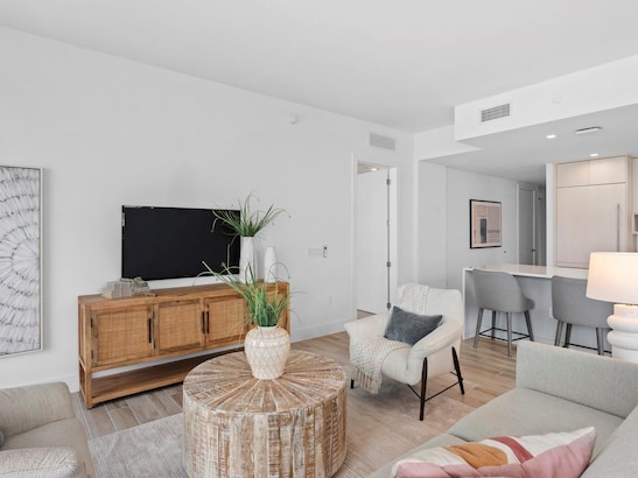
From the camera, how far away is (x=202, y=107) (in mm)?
3704

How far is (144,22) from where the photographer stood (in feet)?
8.85

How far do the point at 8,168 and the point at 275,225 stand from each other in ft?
7.74

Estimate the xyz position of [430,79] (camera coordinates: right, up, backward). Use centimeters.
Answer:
(108, 154, -373)

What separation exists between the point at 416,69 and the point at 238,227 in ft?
7.20

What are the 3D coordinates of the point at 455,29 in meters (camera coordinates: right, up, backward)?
(0.99, 1.52, -2.81)

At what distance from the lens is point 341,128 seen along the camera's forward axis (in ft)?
15.9

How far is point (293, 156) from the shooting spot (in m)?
4.40

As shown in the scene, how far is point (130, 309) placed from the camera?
2.91 metres

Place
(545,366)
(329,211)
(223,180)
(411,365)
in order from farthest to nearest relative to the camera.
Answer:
(329,211)
(223,180)
(411,365)
(545,366)

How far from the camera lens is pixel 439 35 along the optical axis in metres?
2.89

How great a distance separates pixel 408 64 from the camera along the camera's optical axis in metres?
3.39

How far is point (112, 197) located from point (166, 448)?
6.64ft

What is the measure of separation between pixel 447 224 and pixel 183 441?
5.06 m

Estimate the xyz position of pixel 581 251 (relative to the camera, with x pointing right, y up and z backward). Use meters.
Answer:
(3.66, -0.17, -5.48)

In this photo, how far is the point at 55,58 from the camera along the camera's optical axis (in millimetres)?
2933

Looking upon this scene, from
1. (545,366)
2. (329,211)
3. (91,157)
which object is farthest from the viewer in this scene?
(329,211)

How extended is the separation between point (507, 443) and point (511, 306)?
3327 millimetres

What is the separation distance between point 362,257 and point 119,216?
367cm

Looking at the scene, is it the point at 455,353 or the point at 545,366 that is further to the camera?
the point at 455,353

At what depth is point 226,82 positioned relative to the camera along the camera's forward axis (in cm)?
378

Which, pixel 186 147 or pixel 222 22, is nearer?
pixel 222 22

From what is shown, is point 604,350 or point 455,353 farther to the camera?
point 604,350
